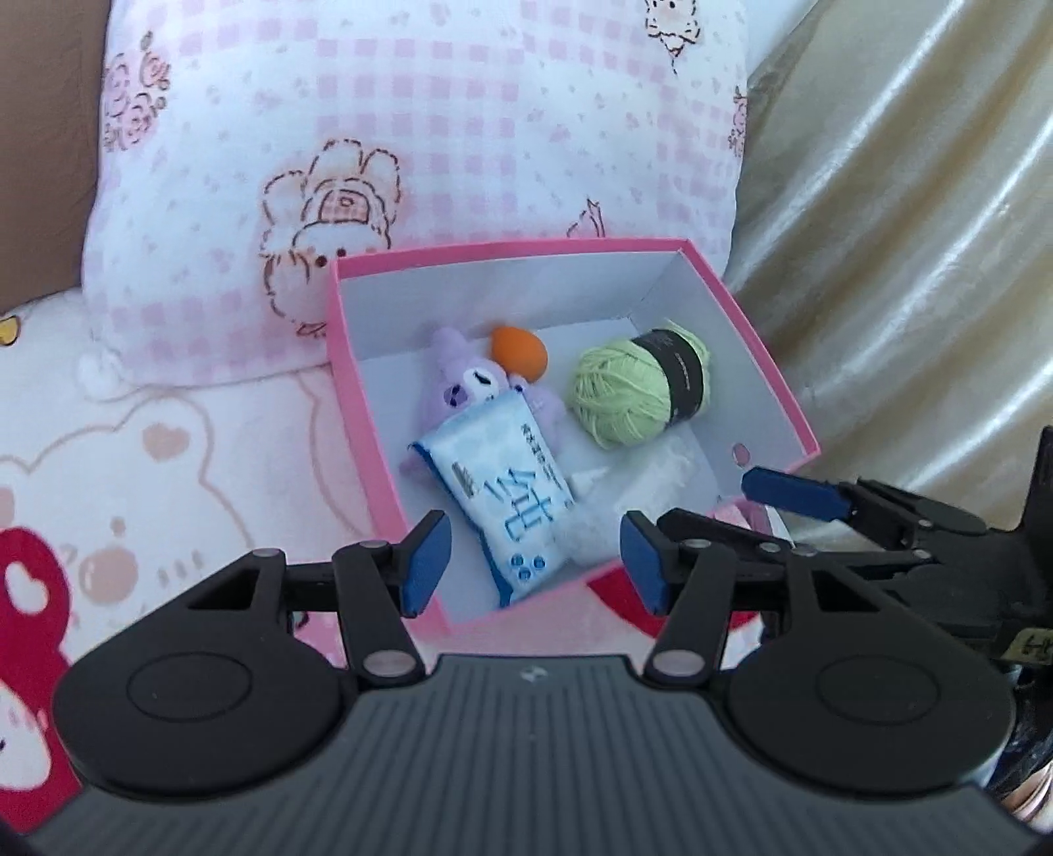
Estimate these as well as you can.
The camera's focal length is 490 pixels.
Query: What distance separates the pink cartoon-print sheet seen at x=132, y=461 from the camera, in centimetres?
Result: 24.0 centimetres
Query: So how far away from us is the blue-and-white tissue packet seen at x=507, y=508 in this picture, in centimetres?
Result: 28.9 centimetres
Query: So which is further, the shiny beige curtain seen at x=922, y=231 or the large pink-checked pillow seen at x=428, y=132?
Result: The shiny beige curtain
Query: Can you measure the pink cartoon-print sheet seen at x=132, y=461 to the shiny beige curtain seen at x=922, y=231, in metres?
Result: 0.805 metres
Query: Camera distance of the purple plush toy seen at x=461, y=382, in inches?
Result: 12.6 inches
